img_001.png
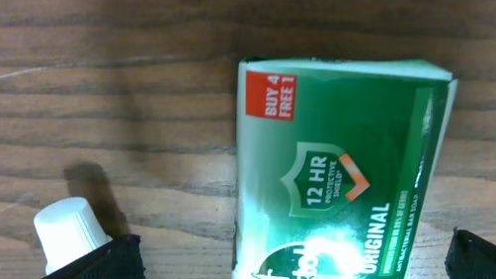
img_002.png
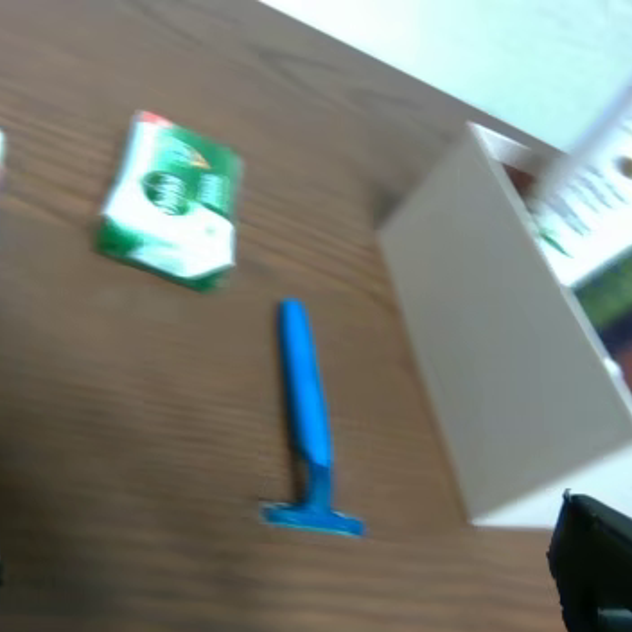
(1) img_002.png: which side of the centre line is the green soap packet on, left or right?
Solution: left
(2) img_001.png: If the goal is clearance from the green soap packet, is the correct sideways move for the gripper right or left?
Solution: left
